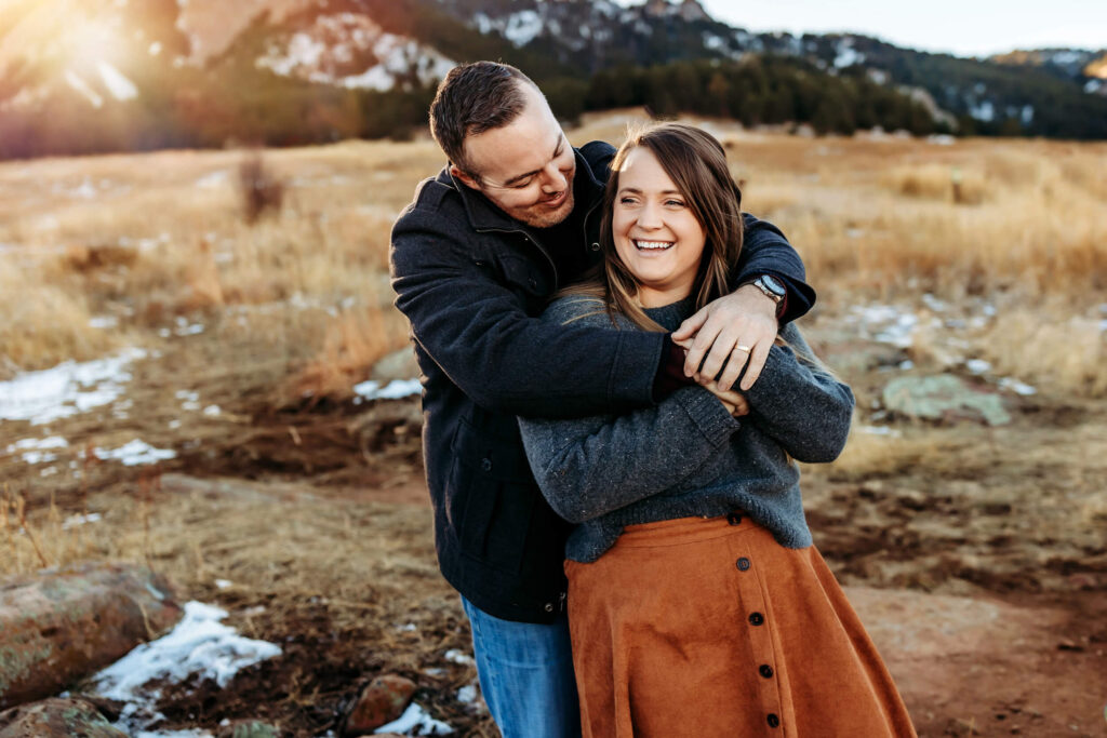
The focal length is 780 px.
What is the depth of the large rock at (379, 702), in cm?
271.3
